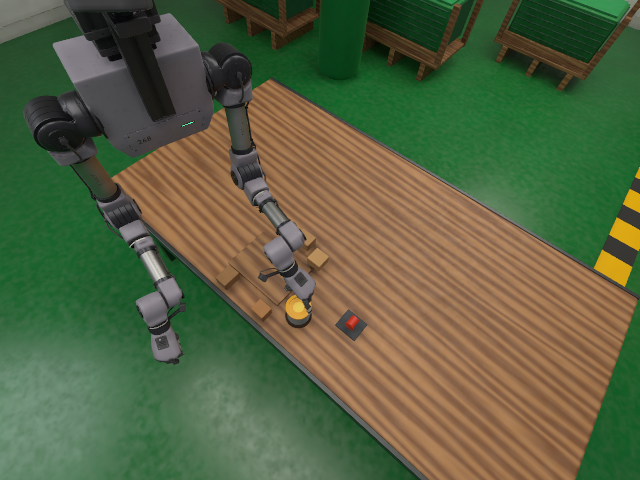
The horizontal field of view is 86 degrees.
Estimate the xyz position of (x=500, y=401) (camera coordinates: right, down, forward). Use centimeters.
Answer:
(67.5, 60.4, 128.3)

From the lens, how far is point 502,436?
4.013 feet

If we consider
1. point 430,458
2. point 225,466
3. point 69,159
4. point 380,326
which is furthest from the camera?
point 225,466

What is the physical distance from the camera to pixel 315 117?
2047 millimetres

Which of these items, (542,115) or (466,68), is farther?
(466,68)

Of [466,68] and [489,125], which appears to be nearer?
[489,125]

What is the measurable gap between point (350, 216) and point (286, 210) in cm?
31.6

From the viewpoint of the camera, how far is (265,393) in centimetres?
196.8

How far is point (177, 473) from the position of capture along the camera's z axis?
1754mm

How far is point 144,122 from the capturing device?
0.87m

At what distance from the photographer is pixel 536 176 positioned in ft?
9.73

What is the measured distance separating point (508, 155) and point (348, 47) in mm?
1770

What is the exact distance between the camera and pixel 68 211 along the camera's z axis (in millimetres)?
2534

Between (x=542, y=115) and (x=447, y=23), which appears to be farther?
(x=542, y=115)

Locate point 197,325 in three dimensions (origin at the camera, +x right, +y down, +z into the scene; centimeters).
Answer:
(-76.7, 53.6, 214.9)

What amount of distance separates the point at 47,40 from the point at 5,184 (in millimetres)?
1999

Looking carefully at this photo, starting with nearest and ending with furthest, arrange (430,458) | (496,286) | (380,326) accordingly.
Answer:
(430,458)
(380,326)
(496,286)

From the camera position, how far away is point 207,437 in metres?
1.84

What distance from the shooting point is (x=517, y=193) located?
285.3cm

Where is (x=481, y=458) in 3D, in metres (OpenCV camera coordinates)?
(0.558, 0.755, 1.185)

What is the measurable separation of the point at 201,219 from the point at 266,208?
2.124 ft

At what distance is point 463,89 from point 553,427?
128.94 inches

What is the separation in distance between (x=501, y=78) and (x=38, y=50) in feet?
15.89
